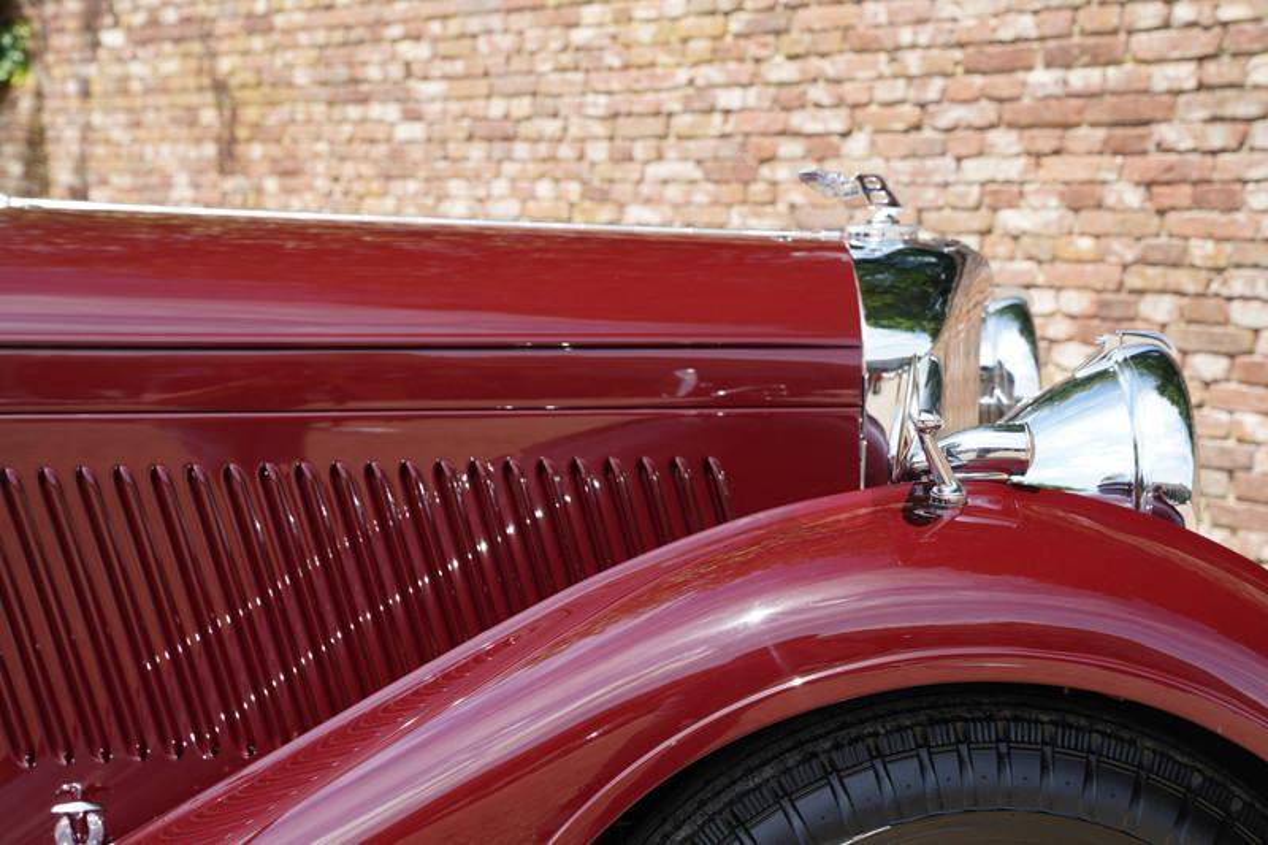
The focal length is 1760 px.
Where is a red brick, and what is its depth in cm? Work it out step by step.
Location: (1175, 45)
Edges: (1132, 48), (1219, 40)
Span in the image = √((1219 - 1132)² + (48 - 40)²) = 87 px
True span ≈ 19.3 cm
Distance = focal length × true span / span in the image = 1760 × 19.3 / 87 = 390.4 cm
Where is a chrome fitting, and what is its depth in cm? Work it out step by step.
Location: (937, 463)
Edges: (921, 411), (951, 506)
Span in the image = √((951 - 921)² + (506 - 411)²) = 100 px
True span ≈ 10.8 cm
Distance = focal length × true span / span in the image = 1760 × 10.8 / 100 = 190.1 cm
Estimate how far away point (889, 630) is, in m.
1.769
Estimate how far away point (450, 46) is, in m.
5.327
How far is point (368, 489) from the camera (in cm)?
208.2
